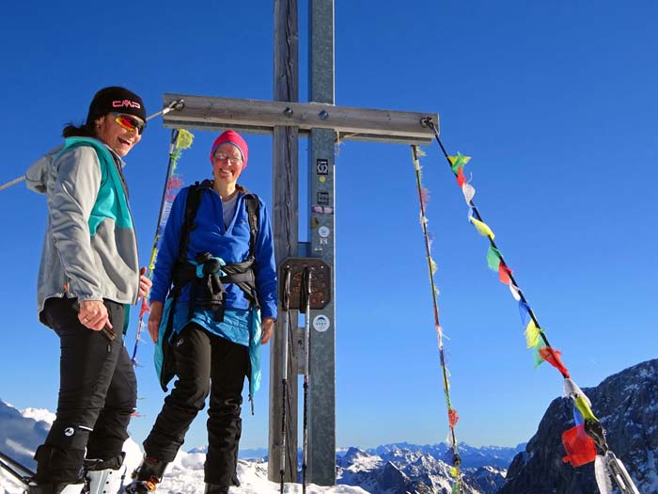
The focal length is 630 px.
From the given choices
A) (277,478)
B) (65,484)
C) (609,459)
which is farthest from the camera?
(277,478)

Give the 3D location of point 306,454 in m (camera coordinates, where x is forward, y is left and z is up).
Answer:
(5.18, 0.18, -1.72)

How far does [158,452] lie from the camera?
128 inches

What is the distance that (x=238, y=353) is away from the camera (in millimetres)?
3520

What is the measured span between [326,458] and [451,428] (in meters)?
1.23

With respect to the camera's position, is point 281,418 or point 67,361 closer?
point 67,361

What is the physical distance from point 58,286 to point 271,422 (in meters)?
3.20

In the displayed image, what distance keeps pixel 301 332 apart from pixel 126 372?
2.88 meters

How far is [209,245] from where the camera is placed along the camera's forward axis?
3602mm

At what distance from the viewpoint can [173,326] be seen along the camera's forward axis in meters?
3.48

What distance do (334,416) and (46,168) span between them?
347 cm

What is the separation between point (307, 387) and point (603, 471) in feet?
8.02

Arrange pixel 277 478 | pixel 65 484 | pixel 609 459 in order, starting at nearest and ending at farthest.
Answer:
pixel 65 484 → pixel 609 459 → pixel 277 478

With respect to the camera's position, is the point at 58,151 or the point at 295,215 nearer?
the point at 58,151

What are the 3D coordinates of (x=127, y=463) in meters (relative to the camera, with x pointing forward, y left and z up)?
(4.25, 1.37, -1.46)

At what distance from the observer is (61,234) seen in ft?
7.91

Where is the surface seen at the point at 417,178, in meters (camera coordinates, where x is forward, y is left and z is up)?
(6.09, -0.86, 0.67)

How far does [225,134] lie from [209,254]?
0.89m

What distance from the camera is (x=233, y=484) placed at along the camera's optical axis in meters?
3.48

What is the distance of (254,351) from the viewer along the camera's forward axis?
11.7 ft

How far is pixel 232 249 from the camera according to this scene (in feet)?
11.8

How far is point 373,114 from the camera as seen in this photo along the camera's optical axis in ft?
19.3

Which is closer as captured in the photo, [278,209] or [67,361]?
[67,361]
